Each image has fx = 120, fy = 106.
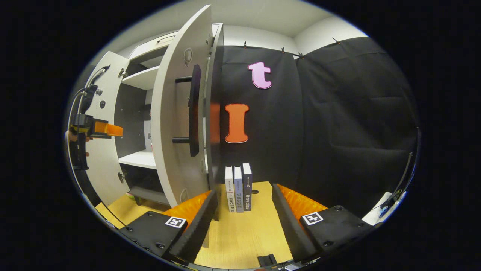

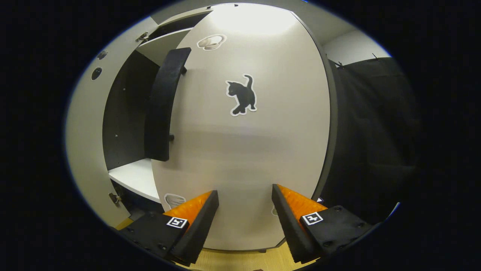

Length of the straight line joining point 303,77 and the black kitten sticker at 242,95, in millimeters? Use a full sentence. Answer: A string stretched from point 303,77 to the black kitten sticker at 242,95 would measure 101 millimetres.
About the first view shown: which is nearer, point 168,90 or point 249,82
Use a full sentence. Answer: Of point 168,90 and point 249,82, the camera is closer to point 168,90.
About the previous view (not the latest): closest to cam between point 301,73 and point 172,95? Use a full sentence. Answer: Between point 172,95 and point 301,73, the nearer to the camera turns out to be point 172,95.
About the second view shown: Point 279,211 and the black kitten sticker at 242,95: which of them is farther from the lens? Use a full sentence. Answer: Of point 279,211 and the black kitten sticker at 242,95, the one farther from the camera is the black kitten sticker at 242,95.
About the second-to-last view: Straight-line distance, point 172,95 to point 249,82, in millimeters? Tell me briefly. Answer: As the crow flies, point 172,95 to point 249,82 is 823 millimetres.
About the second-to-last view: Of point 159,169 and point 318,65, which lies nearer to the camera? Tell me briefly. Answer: Depth-wise, of point 159,169 and point 318,65, the nearer is point 159,169.
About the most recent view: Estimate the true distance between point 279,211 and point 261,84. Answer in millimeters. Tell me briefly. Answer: distance from point 279,211 to point 261,84 is roughly 170 millimetres
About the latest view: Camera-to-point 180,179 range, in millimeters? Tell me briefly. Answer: The z-distance from the camera to point 180,179 is 142 millimetres.
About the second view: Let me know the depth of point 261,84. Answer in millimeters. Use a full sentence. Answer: Seen from the camera, point 261,84 lies at a depth of 135 millimetres.
